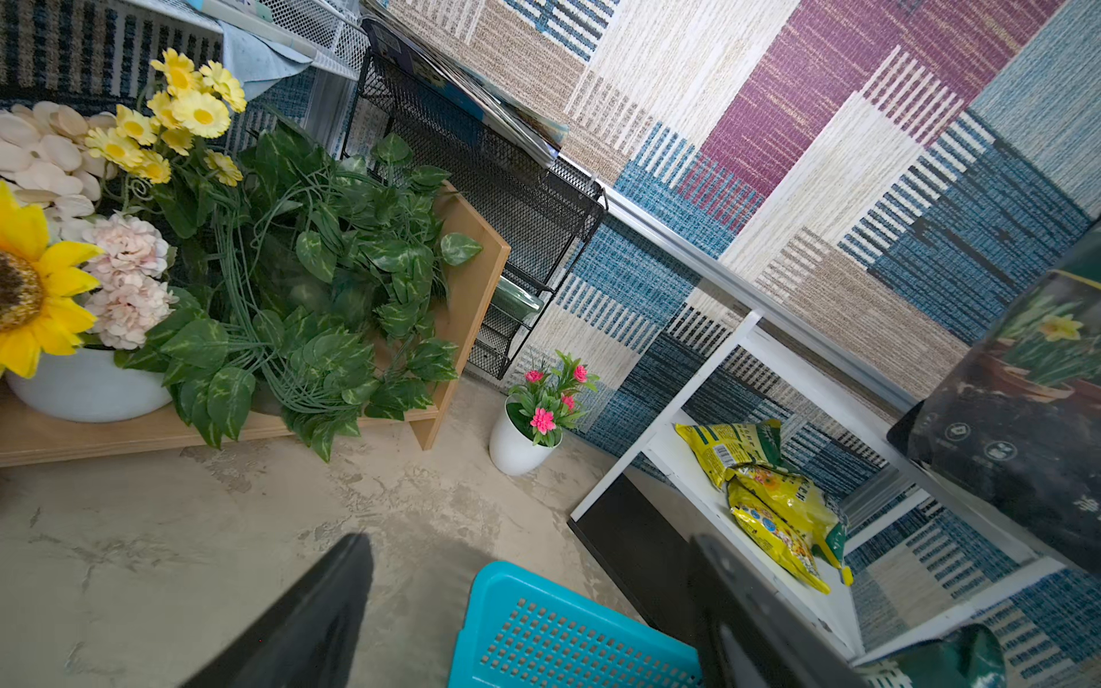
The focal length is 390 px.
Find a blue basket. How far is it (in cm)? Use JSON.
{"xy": [545, 638], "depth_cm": 34.6}
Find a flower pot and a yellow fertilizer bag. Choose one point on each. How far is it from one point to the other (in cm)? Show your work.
Flower pot: at (82, 388), depth ≈ 27.6 cm
Yellow fertilizer bag: at (728, 445), depth ≈ 52.2 cm
Gap across the image ≈ 59.9 cm
Depth gap = 52.2 - 27.6 = 24.6 cm
Distance = √(gap across the image² + depth gap²) = √(59.9² + 24.6²) = 64.8 cm
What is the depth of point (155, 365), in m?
0.266
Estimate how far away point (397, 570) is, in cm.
39.5
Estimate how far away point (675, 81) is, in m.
0.548
